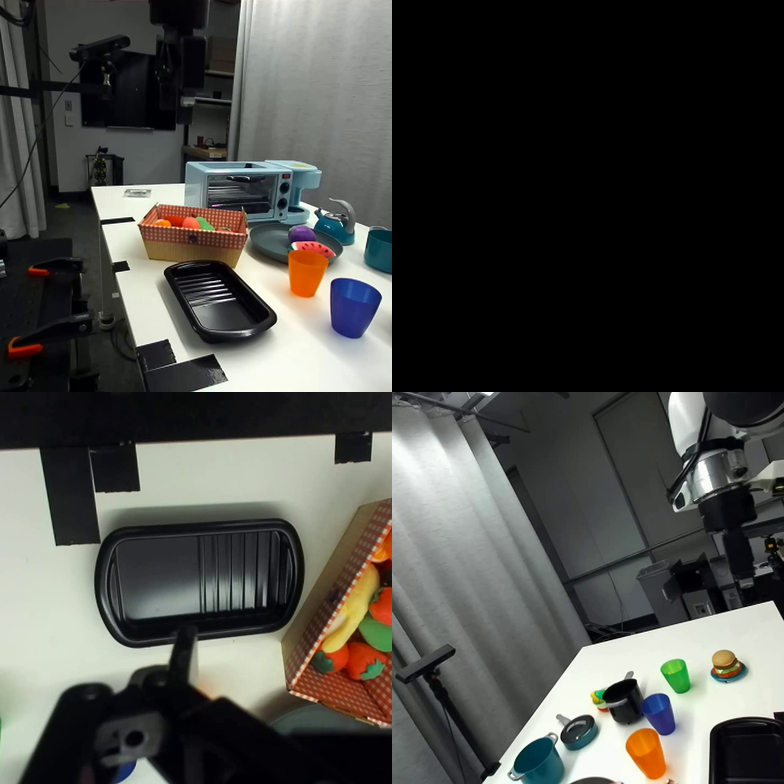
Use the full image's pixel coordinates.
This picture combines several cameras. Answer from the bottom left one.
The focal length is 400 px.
What depth does the camera see the black tray seen at 197,577 at? No need to be exact.
=> Approximately 51 centimeters.
is the black tray seen at 197,577 thinner than 7 centimeters across
=> No.
Roughly how long would you say the black tray seen at 197,577 is? No need to be exact.
=> Approximately 26 centimeters.
